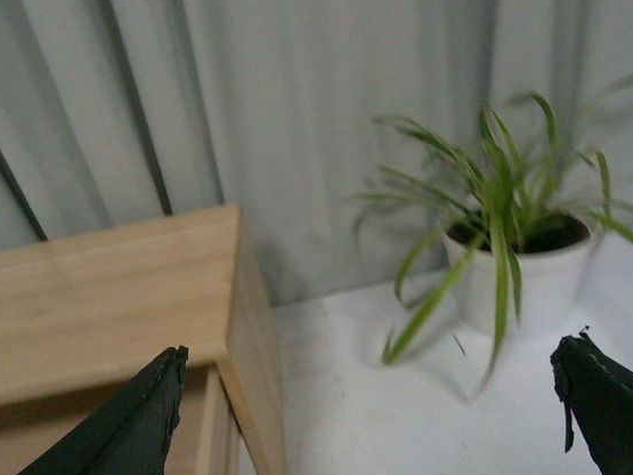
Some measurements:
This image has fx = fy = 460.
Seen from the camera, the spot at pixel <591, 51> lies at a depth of 0.53 m.
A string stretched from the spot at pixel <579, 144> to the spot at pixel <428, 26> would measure 0.25 m.
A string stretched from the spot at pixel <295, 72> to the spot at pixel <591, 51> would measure 0.34 m.
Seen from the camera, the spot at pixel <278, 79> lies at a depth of 0.52 m.
